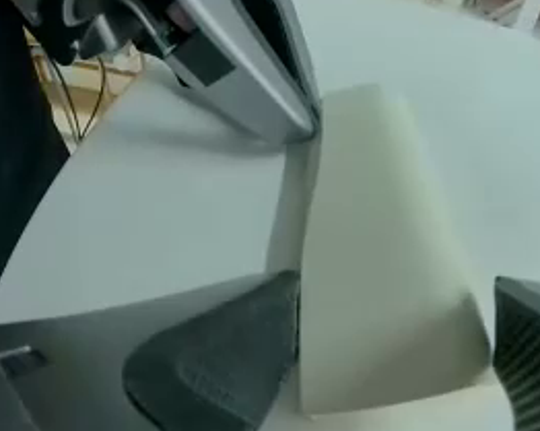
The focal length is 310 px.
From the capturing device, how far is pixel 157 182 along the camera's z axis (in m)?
0.171

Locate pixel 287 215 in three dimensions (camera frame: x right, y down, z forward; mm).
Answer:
(8, 0, 160)

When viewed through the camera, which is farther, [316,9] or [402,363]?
[316,9]

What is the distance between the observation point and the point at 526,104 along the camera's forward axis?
238 mm

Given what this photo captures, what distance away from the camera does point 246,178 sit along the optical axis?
0.572 feet

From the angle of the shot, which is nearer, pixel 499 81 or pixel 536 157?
pixel 536 157

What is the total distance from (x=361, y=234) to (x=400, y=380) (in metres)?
0.058

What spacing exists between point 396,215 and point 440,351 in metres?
0.063

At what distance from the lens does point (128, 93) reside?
0.701 feet

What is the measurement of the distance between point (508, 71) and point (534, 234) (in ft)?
0.921

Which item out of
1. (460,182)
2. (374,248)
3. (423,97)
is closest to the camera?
(374,248)

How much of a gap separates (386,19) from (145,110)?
34.5cm

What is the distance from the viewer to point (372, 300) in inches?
3.92

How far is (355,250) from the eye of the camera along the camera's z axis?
11.8 cm

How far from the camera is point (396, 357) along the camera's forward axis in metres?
0.085

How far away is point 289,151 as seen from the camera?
0.613 ft

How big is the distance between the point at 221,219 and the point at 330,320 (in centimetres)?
7.7

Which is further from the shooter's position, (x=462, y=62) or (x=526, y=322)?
(x=462, y=62)

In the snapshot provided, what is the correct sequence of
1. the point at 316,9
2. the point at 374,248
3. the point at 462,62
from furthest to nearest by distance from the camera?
the point at 316,9 > the point at 462,62 > the point at 374,248

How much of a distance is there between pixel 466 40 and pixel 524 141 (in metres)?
0.254

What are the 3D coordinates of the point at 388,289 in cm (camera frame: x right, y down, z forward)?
(3.7, 2.6, 9.9)

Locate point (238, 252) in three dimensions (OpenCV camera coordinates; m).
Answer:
(-0.014, 0.016, 0.147)

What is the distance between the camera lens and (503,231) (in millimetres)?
149
